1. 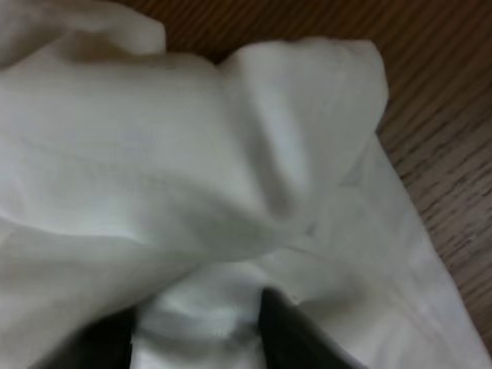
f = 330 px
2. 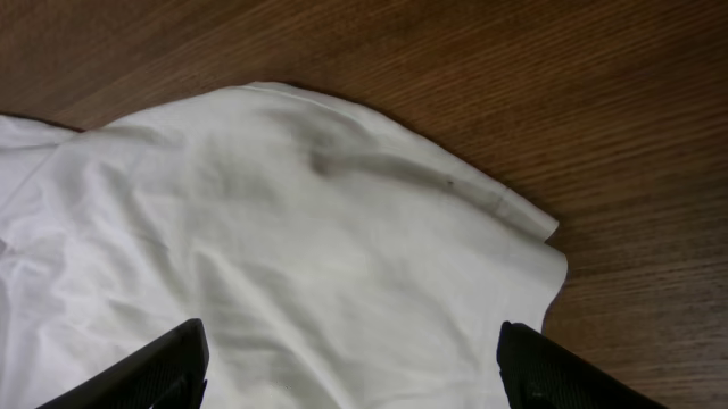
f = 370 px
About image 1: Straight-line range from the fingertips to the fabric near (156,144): 50 millimeters.
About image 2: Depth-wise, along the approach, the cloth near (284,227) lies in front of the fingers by 108 millimeters.
